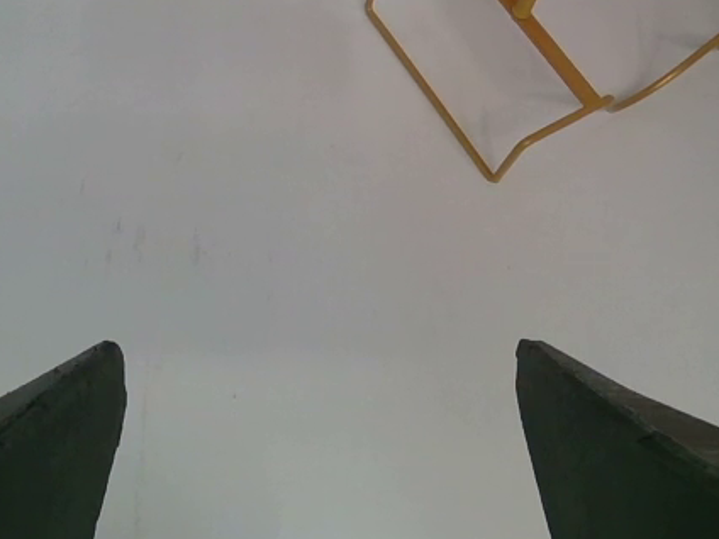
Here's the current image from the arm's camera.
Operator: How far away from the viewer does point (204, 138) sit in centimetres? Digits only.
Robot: 39.6
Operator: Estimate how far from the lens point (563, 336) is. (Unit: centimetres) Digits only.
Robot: 38.4
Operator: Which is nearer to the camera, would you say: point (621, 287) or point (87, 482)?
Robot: point (87, 482)
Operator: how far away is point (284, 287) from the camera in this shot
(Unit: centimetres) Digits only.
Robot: 37.1
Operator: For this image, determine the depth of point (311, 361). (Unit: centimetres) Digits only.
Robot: 35.9
